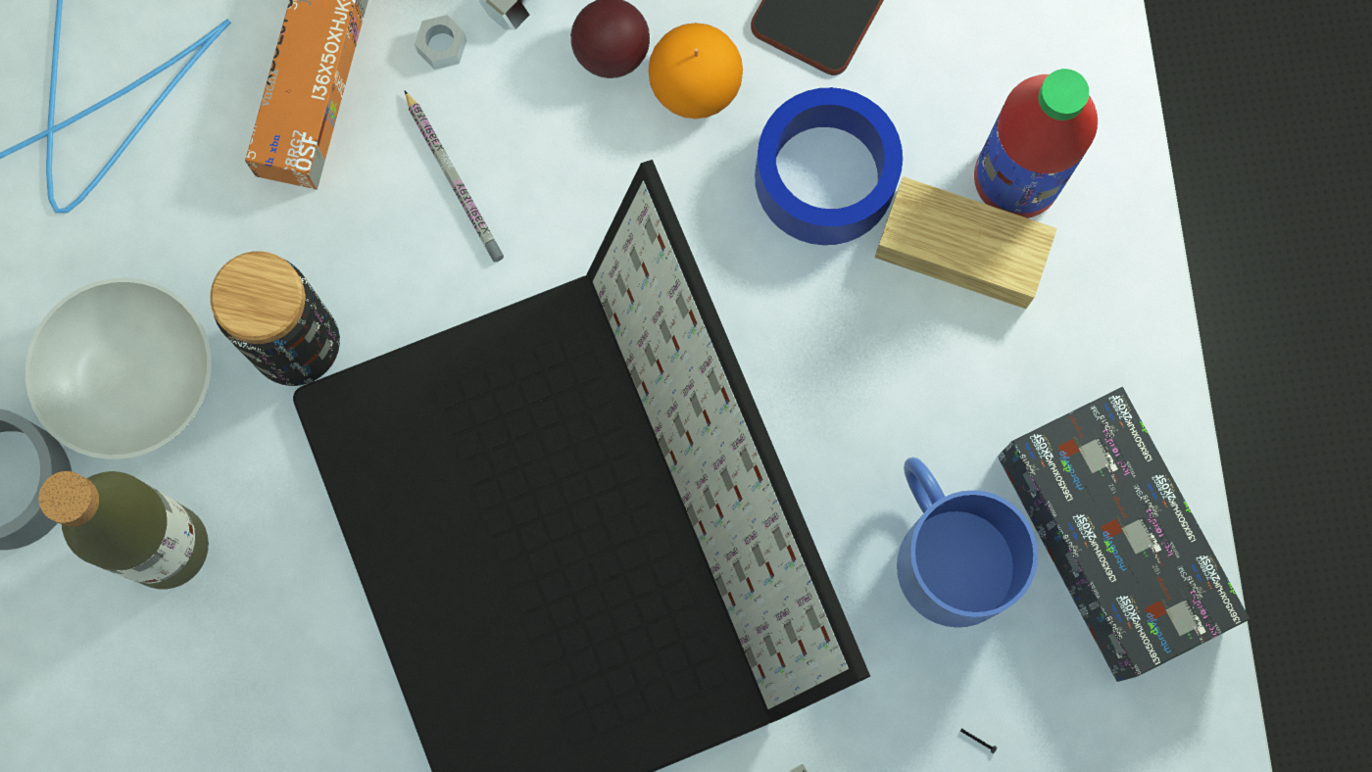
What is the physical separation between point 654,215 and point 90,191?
1.500 ft

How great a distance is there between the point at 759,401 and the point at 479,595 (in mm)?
237

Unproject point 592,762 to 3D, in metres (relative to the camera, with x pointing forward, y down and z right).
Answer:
(1.334, 0.253, -0.063)

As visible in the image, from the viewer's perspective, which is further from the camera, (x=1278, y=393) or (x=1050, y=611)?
(x=1278, y=393)

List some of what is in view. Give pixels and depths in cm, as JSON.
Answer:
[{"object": "nut", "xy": [437, 28], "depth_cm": 144.1}, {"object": "bottle", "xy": [1036, 143], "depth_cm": 129.2}]

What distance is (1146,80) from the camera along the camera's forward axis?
144.6cm

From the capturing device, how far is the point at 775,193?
1377mm

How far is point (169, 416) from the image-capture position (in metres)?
1.38

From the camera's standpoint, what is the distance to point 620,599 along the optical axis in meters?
1.35

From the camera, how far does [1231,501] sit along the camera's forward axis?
2.05m

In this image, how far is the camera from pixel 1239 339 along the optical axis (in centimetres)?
208.8

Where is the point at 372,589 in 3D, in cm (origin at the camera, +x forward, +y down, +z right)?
(135.6, 13.9, -21.4)

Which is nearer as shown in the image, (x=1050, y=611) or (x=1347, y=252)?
(x=1050, y=611)

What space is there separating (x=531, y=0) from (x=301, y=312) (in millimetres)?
326

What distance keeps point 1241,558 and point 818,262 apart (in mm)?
829

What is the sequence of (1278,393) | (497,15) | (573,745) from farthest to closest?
1. (1278,393)
2. (497,15)
3. (573,745)

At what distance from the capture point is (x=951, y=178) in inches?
56.32

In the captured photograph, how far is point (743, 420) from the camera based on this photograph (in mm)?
1186
